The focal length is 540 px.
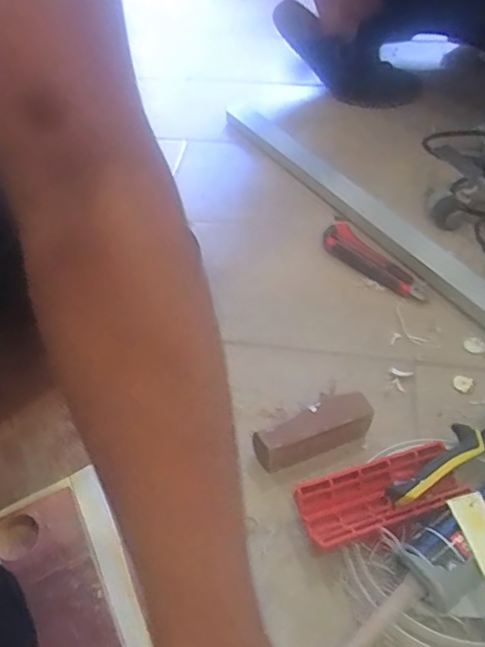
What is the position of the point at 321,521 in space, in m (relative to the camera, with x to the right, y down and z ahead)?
(0.063, 0.159, 0.431)

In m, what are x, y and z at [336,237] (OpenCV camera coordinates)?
(0.119, -0.109, 0.684)

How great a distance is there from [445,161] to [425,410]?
0.374 meters

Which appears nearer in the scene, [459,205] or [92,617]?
[92,617]

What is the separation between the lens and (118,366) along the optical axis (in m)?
0.230

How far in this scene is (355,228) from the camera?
27.07 inches

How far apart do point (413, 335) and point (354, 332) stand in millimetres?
62

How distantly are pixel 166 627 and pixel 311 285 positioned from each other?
493 millimetres

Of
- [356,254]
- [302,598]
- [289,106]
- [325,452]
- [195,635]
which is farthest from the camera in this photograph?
[289,106]

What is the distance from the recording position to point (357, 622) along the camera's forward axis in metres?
0.409

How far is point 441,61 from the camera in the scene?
1.021 metres

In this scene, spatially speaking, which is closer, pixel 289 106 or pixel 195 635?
pixel 195 635

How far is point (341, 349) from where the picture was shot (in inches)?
22.97

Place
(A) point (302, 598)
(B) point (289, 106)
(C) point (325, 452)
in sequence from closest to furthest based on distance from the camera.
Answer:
(A) point (302, 598), (C) point (325, 452), (B) point (289, 106)

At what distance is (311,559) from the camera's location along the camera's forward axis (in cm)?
44.3

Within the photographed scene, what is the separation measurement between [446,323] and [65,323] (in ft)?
1.520

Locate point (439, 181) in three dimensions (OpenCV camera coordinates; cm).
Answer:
(27.8, -20.0, 76.5)

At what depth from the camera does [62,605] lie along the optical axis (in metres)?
0.389

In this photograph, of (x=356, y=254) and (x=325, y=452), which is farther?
(x=356, y=254)

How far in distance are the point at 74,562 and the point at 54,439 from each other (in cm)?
12.7

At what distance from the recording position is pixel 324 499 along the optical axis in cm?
44.3

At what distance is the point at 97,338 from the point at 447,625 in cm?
34.6

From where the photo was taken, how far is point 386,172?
34.33 inches
